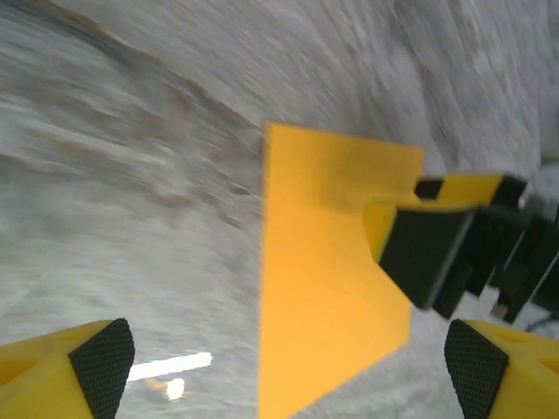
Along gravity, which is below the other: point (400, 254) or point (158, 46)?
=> point (158, 46)
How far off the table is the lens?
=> 15.1 centimeters
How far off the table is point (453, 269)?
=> 8.6 centimeters
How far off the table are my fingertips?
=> 8.8 centimeters
